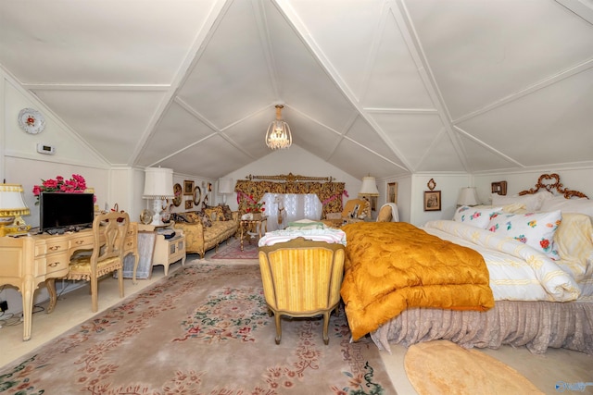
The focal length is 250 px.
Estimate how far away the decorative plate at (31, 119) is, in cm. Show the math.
Edge pixels: (17, 120), (45, 121)
Real size ≈ 29.6 cm
Size in pixels = √((45 − 17)² + (121 − 120)²) = 28 px
Depth = focal length × real size / size in pixels = 250 × 29.6 / 28 = 264.3 cm
